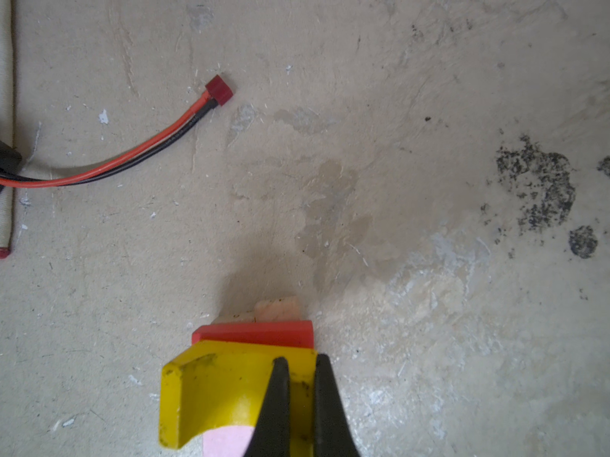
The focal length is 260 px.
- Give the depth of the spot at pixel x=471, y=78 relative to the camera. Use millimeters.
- 170 millimeters
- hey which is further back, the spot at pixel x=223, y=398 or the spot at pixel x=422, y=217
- the spot at pixel x=422, y=217
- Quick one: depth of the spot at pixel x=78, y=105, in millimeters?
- 156 millimeters
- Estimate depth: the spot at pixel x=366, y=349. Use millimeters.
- 157 millimeters
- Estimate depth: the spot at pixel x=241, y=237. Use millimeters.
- 157 millimeters
